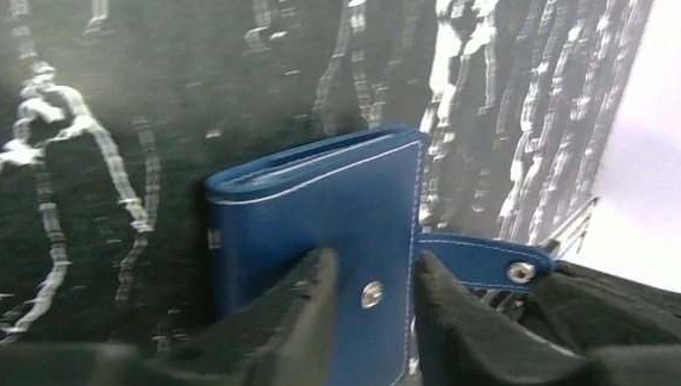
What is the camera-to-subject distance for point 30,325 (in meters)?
0.105

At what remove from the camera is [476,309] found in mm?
94

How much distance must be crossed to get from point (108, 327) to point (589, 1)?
1.201ft

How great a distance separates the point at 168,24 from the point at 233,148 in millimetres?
35

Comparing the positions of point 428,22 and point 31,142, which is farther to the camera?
point 428,22

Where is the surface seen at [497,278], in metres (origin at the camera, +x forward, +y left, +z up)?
(0.193, -0.060, -0.032)

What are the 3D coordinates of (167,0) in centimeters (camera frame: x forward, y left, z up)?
(10.4, 3.4, 3.8)

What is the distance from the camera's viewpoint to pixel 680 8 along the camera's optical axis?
1.958ft

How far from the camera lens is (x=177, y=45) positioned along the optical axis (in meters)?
0.110

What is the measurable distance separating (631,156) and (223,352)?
72.6 centimetres

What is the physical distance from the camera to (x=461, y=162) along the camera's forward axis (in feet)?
0.848

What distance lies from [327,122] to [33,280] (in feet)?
0.288

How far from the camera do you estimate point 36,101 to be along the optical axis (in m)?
0.092

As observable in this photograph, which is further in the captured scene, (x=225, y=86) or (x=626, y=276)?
(x=626, y=276)

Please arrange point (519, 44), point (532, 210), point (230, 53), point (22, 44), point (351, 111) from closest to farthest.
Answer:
point (22, 44), point (230, 53), point (351, 111), point (519, 44), point (532, 210)

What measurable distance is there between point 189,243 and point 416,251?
0.294 feet

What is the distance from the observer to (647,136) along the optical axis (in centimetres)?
65.0

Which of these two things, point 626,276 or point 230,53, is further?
point 626,276

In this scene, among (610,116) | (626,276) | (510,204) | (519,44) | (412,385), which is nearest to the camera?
(519,44)

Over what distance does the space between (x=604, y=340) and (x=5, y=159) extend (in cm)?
17.9

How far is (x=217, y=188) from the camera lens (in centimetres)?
12.5

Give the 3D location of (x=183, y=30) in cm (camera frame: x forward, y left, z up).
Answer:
(10.9, 3.2, 3.4)

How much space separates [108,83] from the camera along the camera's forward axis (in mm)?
101
